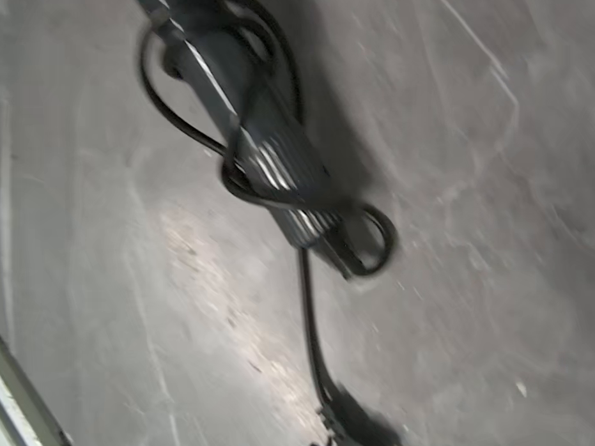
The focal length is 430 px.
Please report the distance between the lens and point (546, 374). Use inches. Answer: 8.2 in.
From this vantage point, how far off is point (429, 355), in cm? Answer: 22.3 cm.
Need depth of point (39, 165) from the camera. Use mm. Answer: 287 mm.
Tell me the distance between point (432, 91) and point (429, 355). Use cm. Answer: 13.0 cm.
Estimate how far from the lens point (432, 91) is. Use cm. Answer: 22.6 cm.
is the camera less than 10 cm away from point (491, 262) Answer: No.
